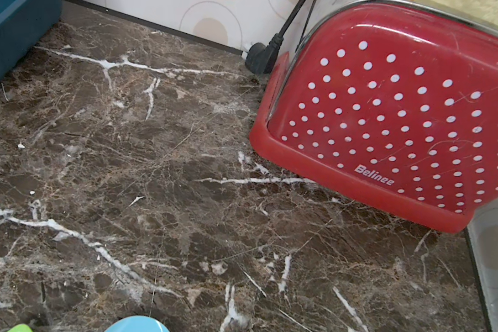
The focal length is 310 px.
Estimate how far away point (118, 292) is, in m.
0.284
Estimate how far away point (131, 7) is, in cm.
48.8
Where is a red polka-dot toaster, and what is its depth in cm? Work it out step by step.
Pixel: (415, 109)
Endpoints: (390, 213), (460, 17)
Size in the image = sqrt((460 - 390)^2 + (213 - 17)^2) = 208 px
True size: about 19.5 cm
Depth = focal length * true size / size in the image = 310 * 19.5 / 208 = 29.1 cm
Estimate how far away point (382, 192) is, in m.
0.349
